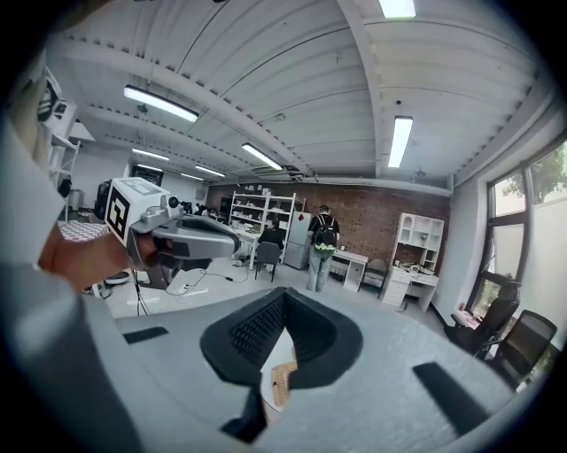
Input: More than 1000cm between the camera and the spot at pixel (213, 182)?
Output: no
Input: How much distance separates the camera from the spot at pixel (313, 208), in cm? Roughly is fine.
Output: Estimated at 393cm.
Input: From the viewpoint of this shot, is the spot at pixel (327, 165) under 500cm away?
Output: yes
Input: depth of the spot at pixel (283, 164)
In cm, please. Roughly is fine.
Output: 348cm, roughly.
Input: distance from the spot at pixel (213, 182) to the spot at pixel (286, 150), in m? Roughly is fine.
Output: 4.47m
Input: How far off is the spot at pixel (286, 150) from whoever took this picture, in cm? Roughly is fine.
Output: I'd say 286cm.
